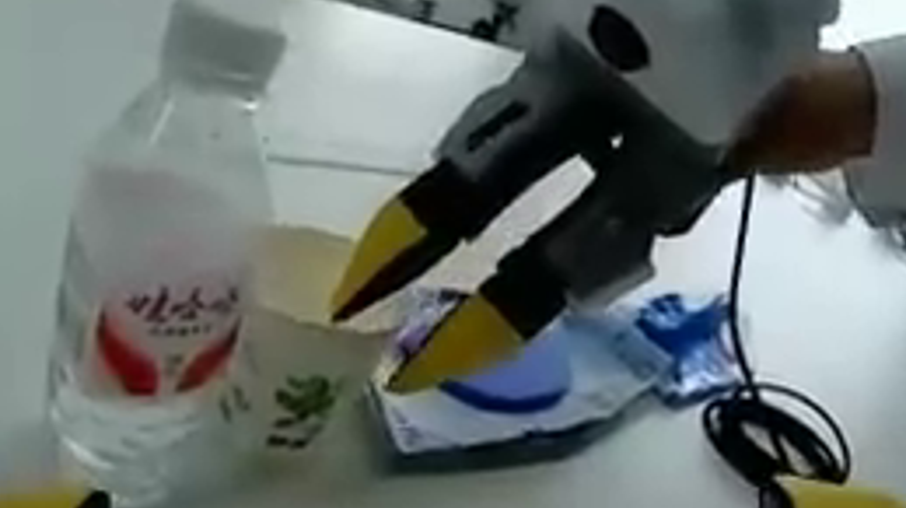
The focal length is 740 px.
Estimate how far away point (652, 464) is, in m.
0.383
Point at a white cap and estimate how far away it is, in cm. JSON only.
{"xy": [215, 47], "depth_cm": 17.8}
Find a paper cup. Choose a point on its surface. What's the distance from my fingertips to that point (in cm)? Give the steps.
Where the fingertips would meet: at (420, 456), depth ≈ 12.4 cm
Paper cup: at (299, 362), depth ≈ 25.3 cm
Ahead = object depth − fingertip depth = 25.3 − 12.4 = 12.9 cm
Right of the fingertips ≈ -4.6 cm
Down from the fingertips ≈ 1.7 cm
Distance = √(ahead² + right² + down²) = √(12.9² + (-4.6)² + 1.7²) = 13.8 cm
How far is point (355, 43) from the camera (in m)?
1.004
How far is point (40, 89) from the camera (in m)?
0.493
